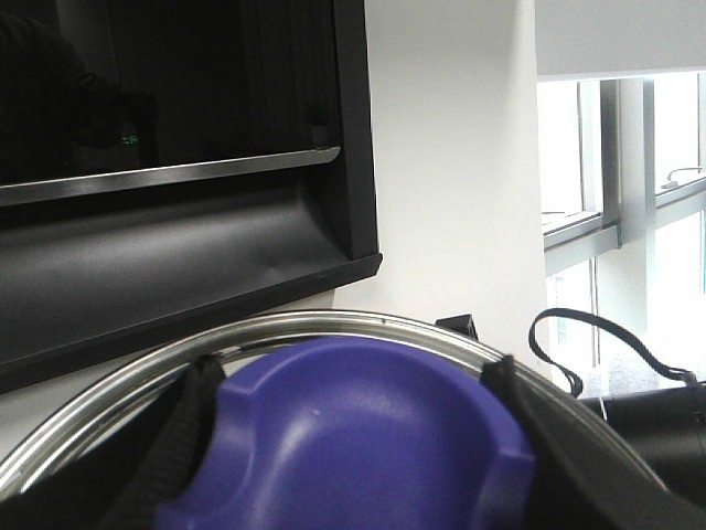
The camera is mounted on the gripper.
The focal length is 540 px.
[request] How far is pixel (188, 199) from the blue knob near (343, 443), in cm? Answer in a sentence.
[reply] Pixel (188, 199) and the blue knob near (343, 443) sit about 38.8 cm from each other.
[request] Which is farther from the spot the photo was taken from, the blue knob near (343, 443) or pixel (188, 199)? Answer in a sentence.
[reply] In this photo, of the blue knob near (343, 443) and pixel (188, 199), the more distant one is pixel (188, 199).
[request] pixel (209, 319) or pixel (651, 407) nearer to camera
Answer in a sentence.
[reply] Out of pixel (209, 319) and pixel (651, 407), closest to the camera is pixel (651, 407).
